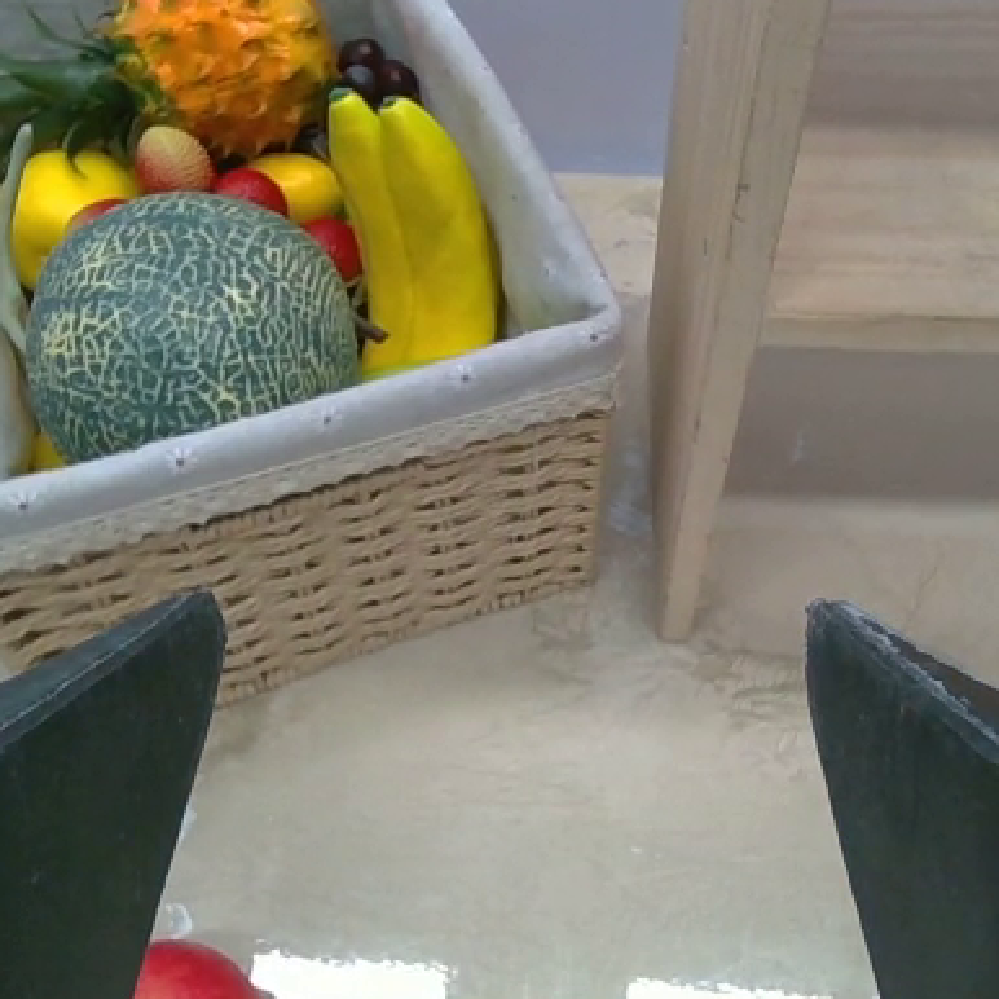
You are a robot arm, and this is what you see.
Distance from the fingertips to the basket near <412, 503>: 0.253m.
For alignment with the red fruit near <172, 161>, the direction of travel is left.
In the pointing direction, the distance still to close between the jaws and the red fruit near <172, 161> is 0.334m.
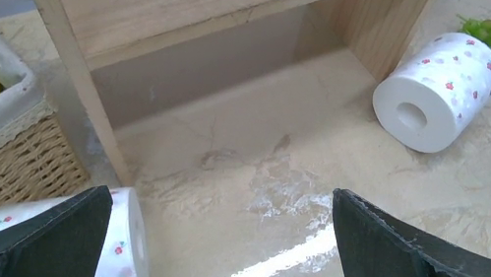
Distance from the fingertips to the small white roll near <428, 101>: 0.367m.
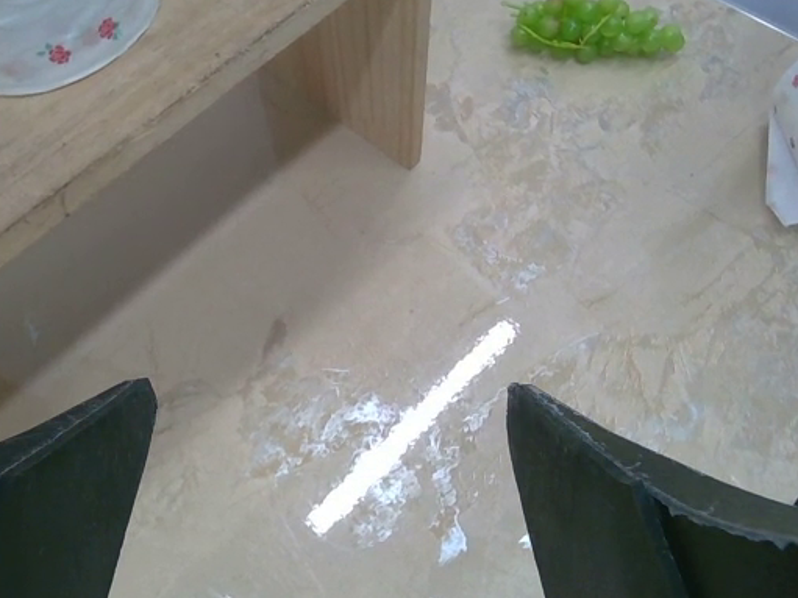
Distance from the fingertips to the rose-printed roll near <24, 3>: 0.216m.
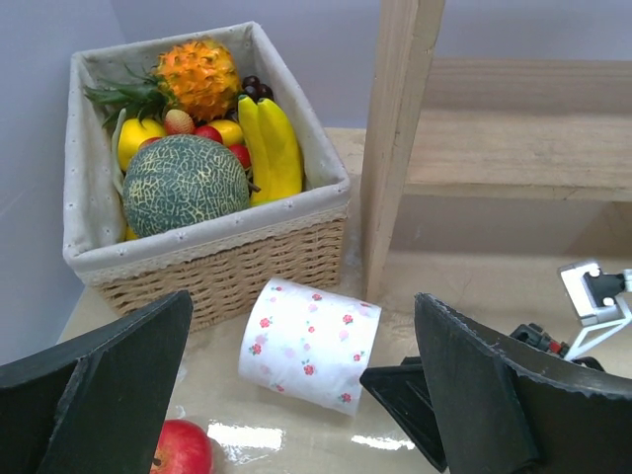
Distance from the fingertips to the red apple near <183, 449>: 0.257m.
